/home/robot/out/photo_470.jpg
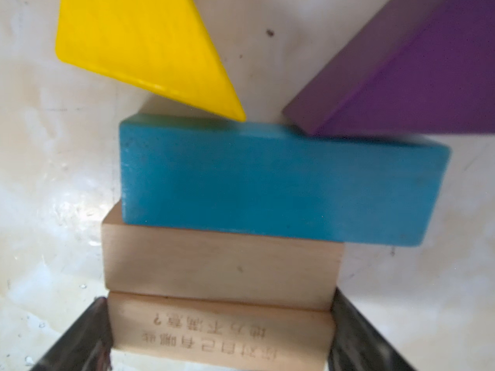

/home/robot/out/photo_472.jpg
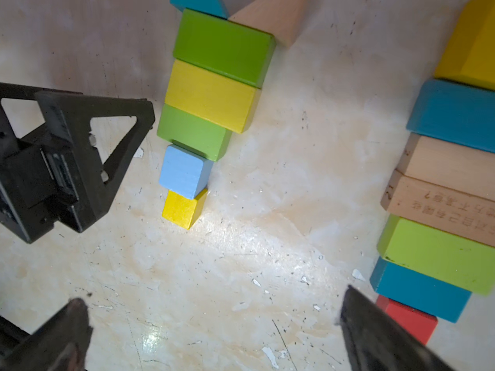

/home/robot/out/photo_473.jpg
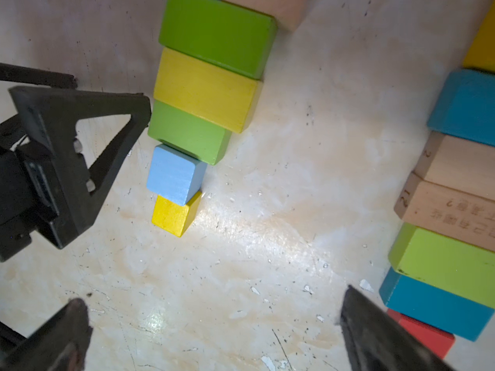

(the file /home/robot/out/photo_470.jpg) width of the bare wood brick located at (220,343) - 2.2 cm.
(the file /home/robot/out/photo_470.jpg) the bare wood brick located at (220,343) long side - 7.2 cm.
